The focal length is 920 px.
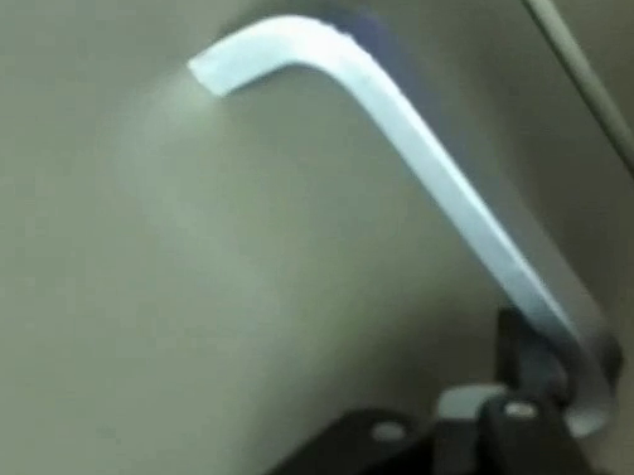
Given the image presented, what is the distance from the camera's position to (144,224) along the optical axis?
145mm

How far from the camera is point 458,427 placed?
0.426 feet

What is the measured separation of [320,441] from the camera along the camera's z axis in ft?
0.387

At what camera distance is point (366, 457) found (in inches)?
4.43

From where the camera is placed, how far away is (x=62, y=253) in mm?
135

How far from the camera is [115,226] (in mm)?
142

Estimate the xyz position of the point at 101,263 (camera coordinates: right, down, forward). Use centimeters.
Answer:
(-3.1, 0.4, 13.8)

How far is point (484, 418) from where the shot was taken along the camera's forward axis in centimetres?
12.3

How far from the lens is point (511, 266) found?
154mm

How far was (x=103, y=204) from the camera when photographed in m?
0.142
